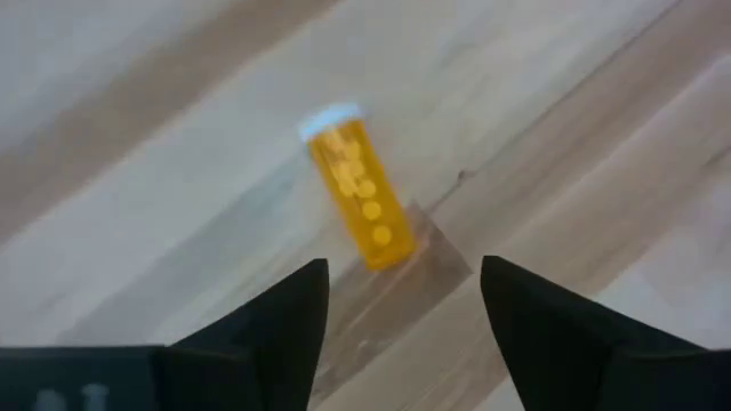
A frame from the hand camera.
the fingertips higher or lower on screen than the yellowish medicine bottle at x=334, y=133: lower
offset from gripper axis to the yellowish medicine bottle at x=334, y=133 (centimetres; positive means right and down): -2.6, -3.2
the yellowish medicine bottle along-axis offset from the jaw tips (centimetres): 6.6
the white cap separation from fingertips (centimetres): 8.6
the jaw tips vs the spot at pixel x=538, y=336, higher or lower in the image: higher
